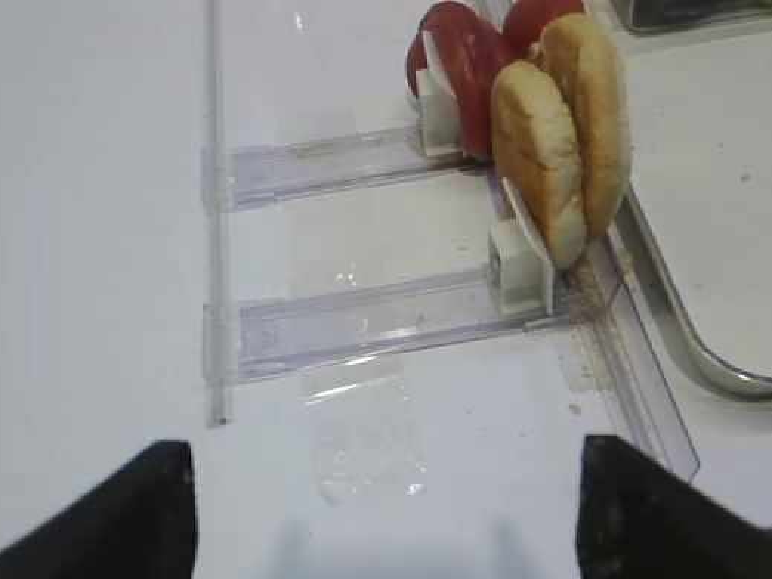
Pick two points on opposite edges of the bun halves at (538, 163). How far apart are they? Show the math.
Actual size ~ 8.5 cm
Edge pixels: (518, 60), (559, 267)
Size in the image = sqrt((559 - 518)**2 + (267 - 60)**2) = 211 px
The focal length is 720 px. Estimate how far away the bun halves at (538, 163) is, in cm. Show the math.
Distance = focal length * actual size / size in the image = 720 * 8.5 / 211 = 29.0 cm
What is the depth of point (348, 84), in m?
0.41
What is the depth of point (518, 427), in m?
0.29
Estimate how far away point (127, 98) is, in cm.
42.5
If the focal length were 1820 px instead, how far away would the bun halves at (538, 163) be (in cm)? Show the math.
Distance = focal length * actual size / size in the image = 1820 * 8.5 / 211 = 73.3 cm
